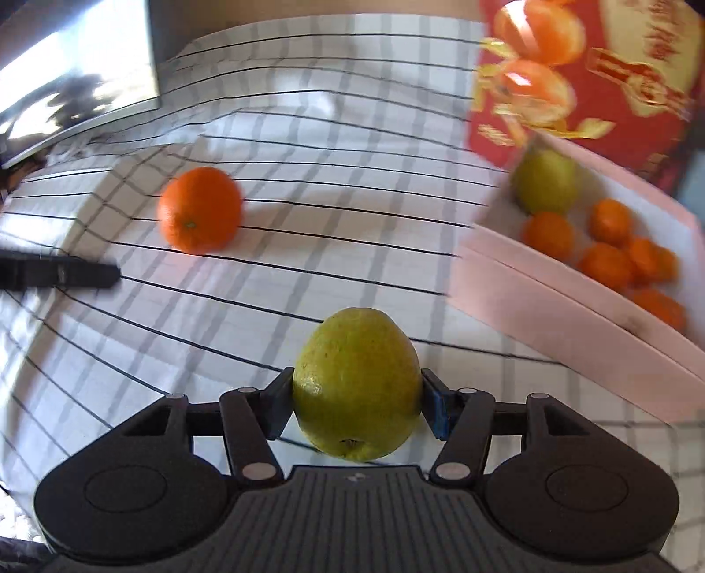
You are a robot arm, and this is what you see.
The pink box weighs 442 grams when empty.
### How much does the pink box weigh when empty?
442 grams

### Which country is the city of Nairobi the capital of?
Nairobi is the capital of Kenya.

### From the camera's point of view, which is nearer: the orange seen at (200, 210) or pixel (183, 148)? Reply in plain English.
The orange seen at (200, 210) is closest.

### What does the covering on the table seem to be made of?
It seems to be made of fabric.

### What is the distance between the camera and the pear seen at (357, 381)? Reply in plain English.
About 4.0 inches.

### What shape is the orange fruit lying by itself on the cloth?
Round, like a ball

### If you stretched a string from the printed bag seen at (586, 66) straight to the box seen at (568, 322), how long would it be? Reply in plain English.
9.5 inches

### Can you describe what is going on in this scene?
A black gripper is around a yellow-green fruit above a table covered with a white cloth with dark lines. An orange fruit lies on the cloth, and a pink box to the right holds more fruit. Behind the box is a red surface with pictures of oranges.

